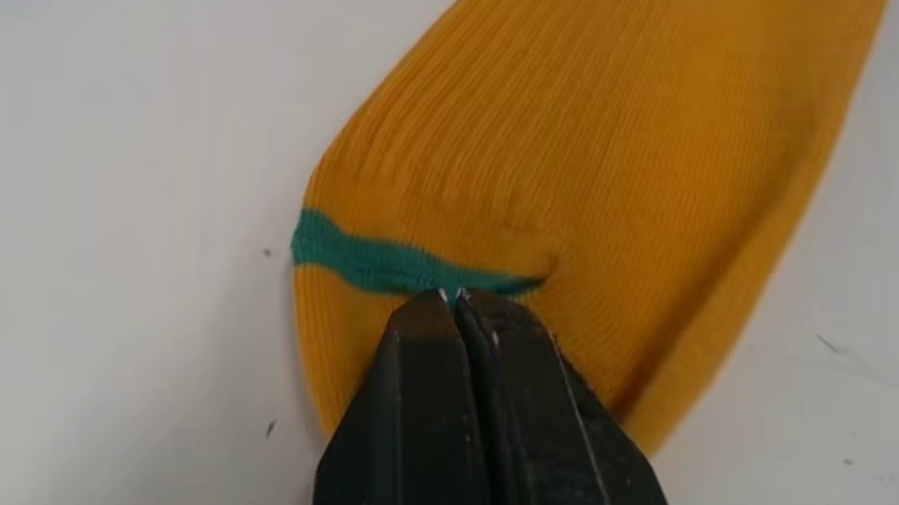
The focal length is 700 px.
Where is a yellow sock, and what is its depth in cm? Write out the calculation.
Position in the image: (599, 143)
Edges: (436, 23), (801, 213)
Span in the image = sqrt((801 - 436)^2 + (213 - 23)^2) = 411 px
Actual span ≈ 7.0 cm
Depth = focal length * actual span / span in the image = 700 * 7.0 / 411 = 11.9 cm
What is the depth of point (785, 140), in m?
0.116
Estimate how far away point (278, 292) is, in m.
0.106
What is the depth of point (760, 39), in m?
0.132
